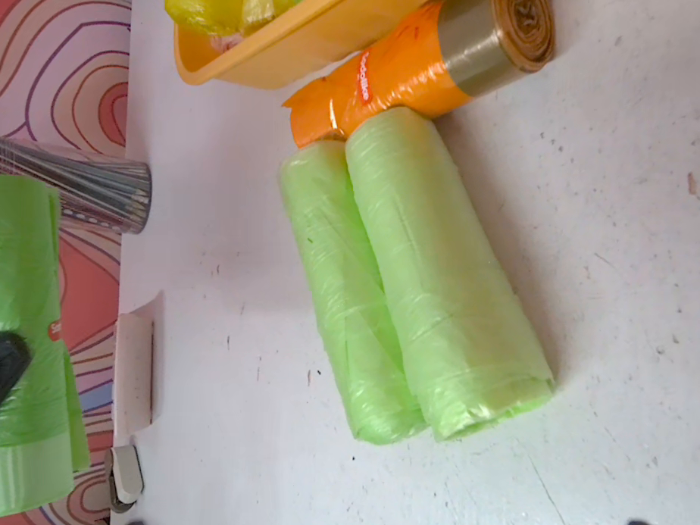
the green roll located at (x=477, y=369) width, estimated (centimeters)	5
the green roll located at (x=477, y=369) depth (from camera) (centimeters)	19
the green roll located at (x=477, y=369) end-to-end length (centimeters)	14
